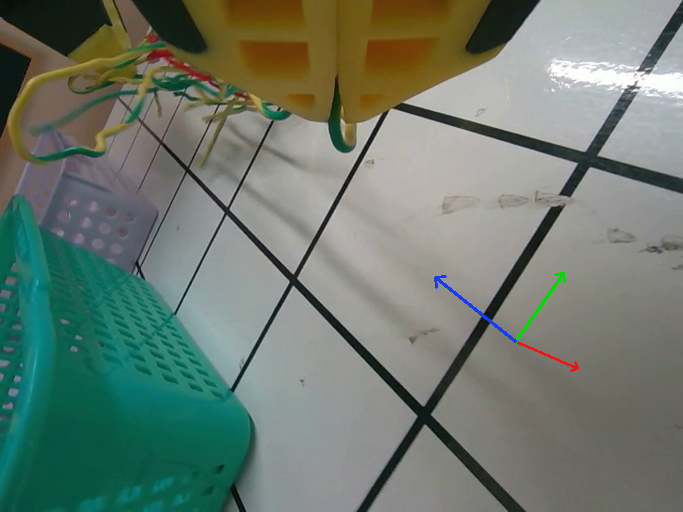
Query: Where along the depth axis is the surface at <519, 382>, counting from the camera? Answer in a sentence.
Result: Measured from the camera, the surface at <519, 382> is 0.128 metres away.
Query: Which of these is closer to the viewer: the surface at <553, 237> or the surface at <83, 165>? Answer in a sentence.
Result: Weighing the surface at <553, 237> against the surface at <83, 165> for camera distance, the nearer is the surface at <553, 237>.
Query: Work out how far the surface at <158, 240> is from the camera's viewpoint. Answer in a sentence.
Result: The picture puts the surface at <158, 240> at a depth of 0.365 metres.
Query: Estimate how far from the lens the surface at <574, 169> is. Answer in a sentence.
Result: In this image, the depth of the surface at <574, 169> is roughly 0.134 metres.
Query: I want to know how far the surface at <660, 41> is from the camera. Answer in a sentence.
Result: The range from the camera to the surface at <660, 41> is 0.127 metres.
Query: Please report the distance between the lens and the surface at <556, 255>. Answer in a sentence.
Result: The estimated depth of the surface at <556, 255> from the camera is 0.131 metres.
